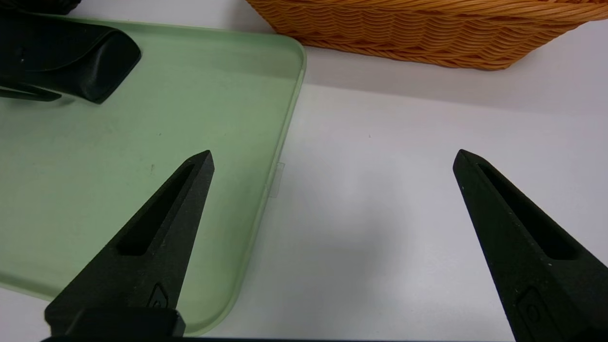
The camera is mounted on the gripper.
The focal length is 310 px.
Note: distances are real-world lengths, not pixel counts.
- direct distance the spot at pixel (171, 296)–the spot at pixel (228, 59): 28 centimetres
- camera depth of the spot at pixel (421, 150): 25 centimetres
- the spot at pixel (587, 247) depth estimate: 21 centimetres
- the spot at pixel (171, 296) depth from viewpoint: 8 centimetres
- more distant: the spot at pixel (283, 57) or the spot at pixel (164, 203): the spot at pixel (283, 57)
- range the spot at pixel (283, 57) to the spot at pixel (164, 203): 25 centimetres
